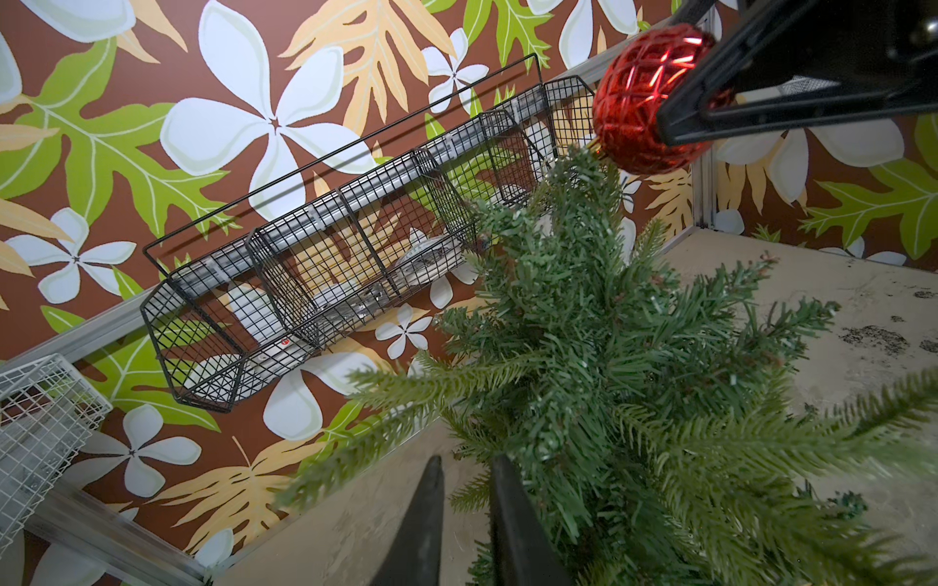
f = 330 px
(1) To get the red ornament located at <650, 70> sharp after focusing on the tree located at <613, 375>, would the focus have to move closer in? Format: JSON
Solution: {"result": "yes"}
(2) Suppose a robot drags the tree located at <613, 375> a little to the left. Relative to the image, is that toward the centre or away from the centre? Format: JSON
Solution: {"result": "toward the centre"}
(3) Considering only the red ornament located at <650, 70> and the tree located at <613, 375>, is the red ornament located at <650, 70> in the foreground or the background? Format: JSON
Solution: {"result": "the foreground"}
